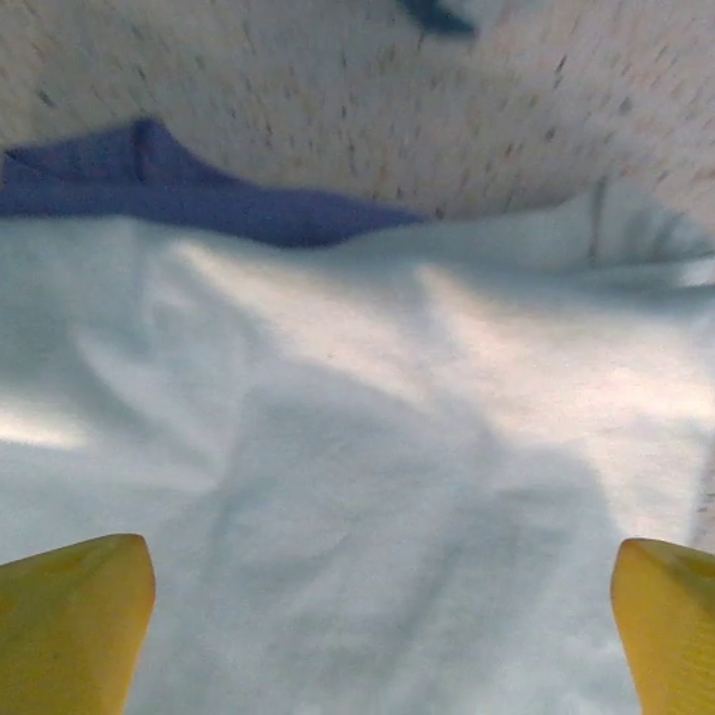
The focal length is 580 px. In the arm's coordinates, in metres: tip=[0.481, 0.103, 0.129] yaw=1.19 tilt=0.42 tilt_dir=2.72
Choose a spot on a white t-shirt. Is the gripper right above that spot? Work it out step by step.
White t-shirt: pixel (343, 447)
Where the gripper would land: (377, 480)
Error right in the image ≈ -0.009 m
Error up in the image ≈ 0.008 m
Image right, in the arm's axes = (cos(yaw), sin(yaw)) = (cos(1.19), sin(1.19)) = (0.372, 0.928)
Image up, in the arm's axes = (-sin(yaw), cos(yaw)) = (-0.928, 0.372)
Move = error right · image right + error up · image up = -0.009 · (0.372, 0.928) + 0.008 · (-0.928, 0.372) = (-0.011, -0.005) m
Target = tip + move = (0.481, 0.103) + (-0.011, -0.005) = (0.470, 0.098) m
Distance to move = √((-0.011)² + (-0.005)²) = 0.012 m
Lined up (within 0.02 m)? 0.012 < 0.02, so yes
